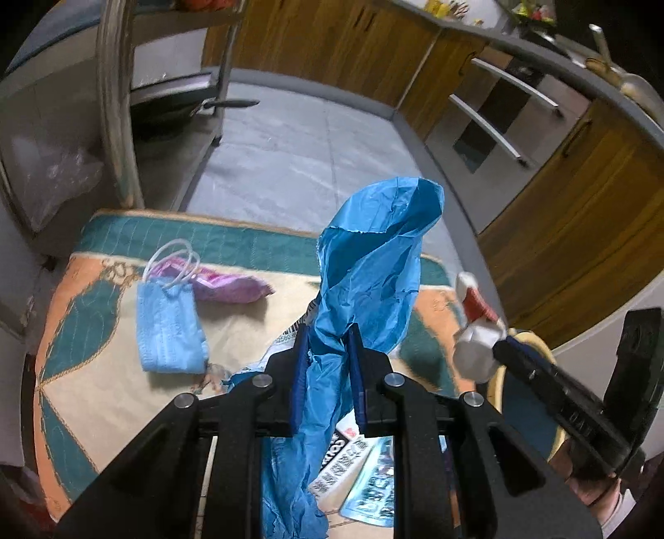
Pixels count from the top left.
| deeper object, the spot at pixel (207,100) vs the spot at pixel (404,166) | the spot at pixel (404,166) |
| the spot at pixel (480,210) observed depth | 71.1 centimetres |
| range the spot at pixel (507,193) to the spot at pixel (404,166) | 54.6 centimetres |
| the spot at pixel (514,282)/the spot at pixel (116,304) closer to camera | the spot at pixel (116,304) |
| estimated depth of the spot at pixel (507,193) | 59.7 centimetres |
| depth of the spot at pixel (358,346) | 9.8 centimetres |
